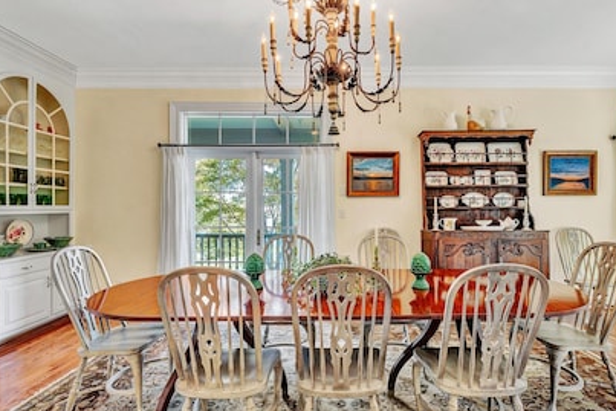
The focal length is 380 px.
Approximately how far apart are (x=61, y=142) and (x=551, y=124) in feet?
18.3

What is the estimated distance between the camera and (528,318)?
63.1 inches

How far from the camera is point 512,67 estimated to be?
166 inches

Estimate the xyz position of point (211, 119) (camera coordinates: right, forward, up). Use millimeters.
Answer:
(-1117, 4681, 1014)

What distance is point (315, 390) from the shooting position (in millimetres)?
1668

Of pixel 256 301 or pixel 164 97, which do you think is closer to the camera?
pixel 256 301

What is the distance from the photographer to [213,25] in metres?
3.43

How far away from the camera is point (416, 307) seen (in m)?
1.86

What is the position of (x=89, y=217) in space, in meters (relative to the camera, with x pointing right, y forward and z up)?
(-2.50, 4.64, -0.15)

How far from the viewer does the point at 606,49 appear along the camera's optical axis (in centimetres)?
367

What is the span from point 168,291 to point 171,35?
284cm

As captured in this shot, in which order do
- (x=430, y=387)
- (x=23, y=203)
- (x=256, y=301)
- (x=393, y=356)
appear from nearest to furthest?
(x=256, y=301) → (x=430, y=387) → (x=393, y=356) → (x=23, y=203)

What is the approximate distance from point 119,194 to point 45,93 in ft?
4.14

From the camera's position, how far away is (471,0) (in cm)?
287

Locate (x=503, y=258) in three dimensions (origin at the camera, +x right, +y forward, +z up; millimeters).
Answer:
(2083, 3843, -567)

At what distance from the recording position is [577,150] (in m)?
4.23

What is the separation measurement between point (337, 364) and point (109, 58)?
13.6 feet

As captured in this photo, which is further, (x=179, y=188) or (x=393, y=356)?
(x=179, y=188)

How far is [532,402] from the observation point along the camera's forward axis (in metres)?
2.24

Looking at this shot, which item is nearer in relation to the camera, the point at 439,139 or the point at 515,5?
the point at 515,5

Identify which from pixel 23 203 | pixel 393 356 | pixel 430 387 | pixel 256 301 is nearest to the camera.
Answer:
pixel 256 301

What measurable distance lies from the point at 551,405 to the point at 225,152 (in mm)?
3828

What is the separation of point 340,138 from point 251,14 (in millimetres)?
1714
